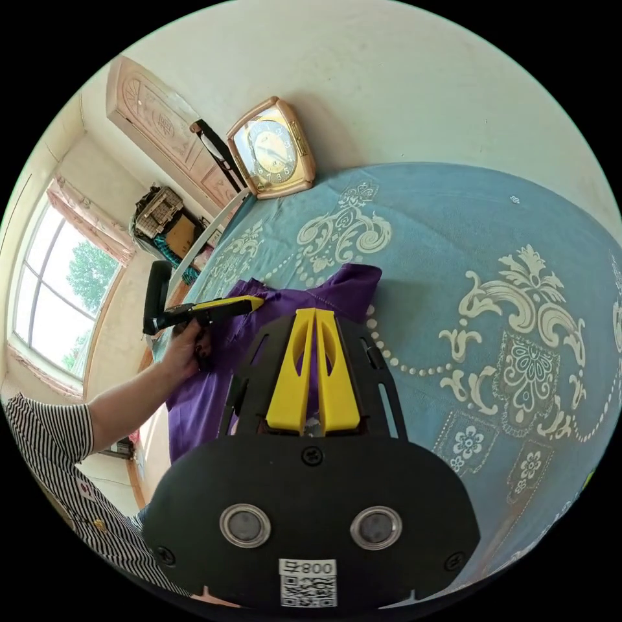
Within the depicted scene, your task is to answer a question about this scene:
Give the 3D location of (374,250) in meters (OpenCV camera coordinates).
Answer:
(0.111, -0.119, 0.314)

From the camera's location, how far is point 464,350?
17.9 centimetres

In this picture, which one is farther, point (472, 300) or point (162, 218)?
point (162, 218)

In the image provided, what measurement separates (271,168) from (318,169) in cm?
21.0

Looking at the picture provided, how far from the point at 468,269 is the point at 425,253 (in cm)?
7.7

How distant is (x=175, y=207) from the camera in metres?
1.363

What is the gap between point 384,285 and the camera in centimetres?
27.5

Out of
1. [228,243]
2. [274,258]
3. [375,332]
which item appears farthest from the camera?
[228,243]

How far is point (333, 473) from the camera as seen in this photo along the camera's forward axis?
40 millimetres

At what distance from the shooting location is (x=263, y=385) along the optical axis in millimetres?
70

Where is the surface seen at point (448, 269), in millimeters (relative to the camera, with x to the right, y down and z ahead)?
(205, -70, 229)

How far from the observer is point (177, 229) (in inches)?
61.44

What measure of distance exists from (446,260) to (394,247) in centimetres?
9.5

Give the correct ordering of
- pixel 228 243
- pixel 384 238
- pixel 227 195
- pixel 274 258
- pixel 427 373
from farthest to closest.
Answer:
pixel 227 195, pixel 228 243, pixel 274 258, pixel 384 238, pixel 427 373

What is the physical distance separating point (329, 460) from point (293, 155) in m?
0.767

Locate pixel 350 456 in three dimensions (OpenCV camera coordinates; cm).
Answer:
(1.1, 4.2, 4.4)

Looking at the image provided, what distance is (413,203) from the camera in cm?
31.2

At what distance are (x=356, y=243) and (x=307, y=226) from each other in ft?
0.596

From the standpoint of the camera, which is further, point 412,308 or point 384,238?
point 384,238

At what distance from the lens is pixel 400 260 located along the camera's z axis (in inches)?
10.91

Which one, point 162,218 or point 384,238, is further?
point 162,218

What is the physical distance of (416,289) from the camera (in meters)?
0.245
